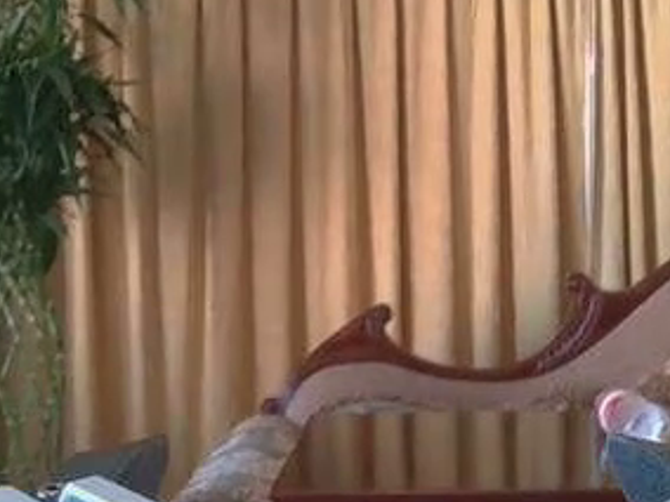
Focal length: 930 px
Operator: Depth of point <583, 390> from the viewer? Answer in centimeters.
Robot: 249.6
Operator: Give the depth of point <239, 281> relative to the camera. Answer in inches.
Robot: 126.9
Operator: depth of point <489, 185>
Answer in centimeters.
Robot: 314.4
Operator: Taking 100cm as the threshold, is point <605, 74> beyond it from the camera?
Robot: yes
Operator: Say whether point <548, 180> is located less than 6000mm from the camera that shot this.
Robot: yes
